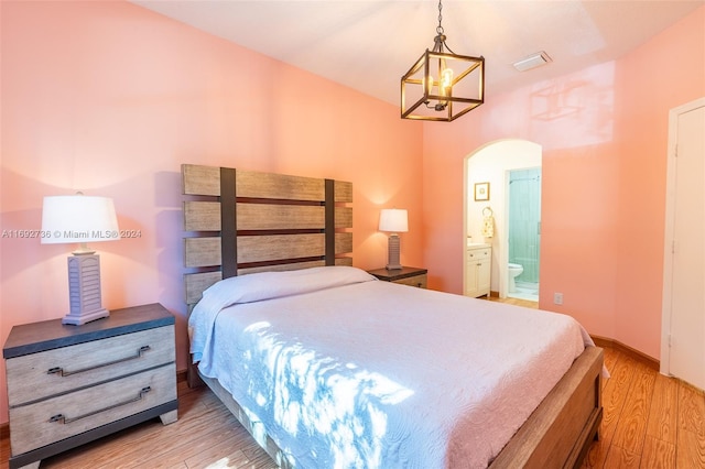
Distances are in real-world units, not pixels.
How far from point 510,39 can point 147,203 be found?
298cm

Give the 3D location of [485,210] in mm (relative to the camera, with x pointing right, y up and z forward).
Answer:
(2103, 375, 5012)

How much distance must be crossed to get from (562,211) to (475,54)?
1.80 m

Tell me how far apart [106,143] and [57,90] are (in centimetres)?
35

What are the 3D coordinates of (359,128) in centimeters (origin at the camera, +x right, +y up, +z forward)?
(8, 120, 356)

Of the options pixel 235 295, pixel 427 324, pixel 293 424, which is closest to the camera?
pixel 293 424

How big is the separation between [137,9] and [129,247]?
160 cm

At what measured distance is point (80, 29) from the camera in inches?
76.2

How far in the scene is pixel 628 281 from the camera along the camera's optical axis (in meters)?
2.80

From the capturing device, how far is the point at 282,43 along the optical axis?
2.57 meters

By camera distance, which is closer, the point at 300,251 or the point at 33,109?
the point at 33,109

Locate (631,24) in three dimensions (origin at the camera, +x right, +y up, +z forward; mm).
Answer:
(2053, 1543, 2326)

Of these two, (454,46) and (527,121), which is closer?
(454,46)

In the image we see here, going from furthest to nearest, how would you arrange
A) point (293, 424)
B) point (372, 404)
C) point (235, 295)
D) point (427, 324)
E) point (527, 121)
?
1. point (527, 121)
2. point (235, 295)
3. point (427, 324)
4. point (293, 424)
5. point (372, 404)

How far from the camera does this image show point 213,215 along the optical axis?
2.34 m

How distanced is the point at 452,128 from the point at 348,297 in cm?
291

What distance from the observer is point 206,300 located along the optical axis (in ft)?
6.93

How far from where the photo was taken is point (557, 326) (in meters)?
1.64

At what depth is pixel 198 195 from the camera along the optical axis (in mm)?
2320

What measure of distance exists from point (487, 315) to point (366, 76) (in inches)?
100

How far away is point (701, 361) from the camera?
2189 millimetres

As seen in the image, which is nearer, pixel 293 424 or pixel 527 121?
pixel 293 424

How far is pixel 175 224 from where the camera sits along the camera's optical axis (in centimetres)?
230
